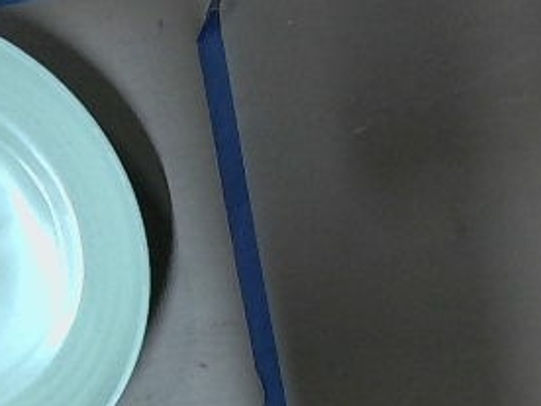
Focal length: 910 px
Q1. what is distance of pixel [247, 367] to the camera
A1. The estimated depth of pixel [247, 367] from the camera is 0.371 metres.

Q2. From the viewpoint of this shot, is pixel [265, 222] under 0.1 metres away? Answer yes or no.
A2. No

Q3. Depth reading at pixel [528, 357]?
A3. Relative to the camera, pixel [528, 357] sits at a depth of 0.368 metres.

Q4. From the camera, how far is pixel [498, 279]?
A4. From the look of it, pixel [498, 279] is 0.363 metres from the camera.

